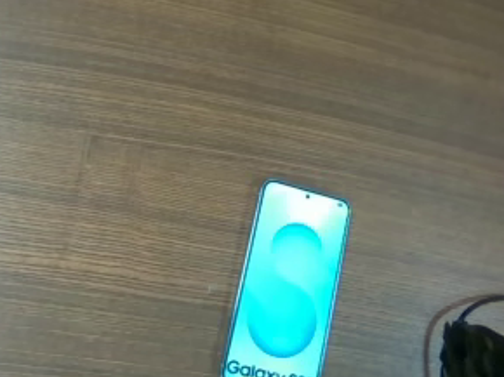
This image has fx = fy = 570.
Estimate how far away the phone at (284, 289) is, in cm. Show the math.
True span: about 7.0 cm
Opposite edges: (241, 281), (334, 300)
Span in the image = sqrt((334 - 241)^2 + (300 - 281)^2) = 95 px
Depth = focal length * true span / span in the image = 570 * 7.0 / 95 = 42.0 cm
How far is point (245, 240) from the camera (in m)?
0.41
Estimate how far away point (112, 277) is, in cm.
38.7
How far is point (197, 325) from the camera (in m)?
0.39
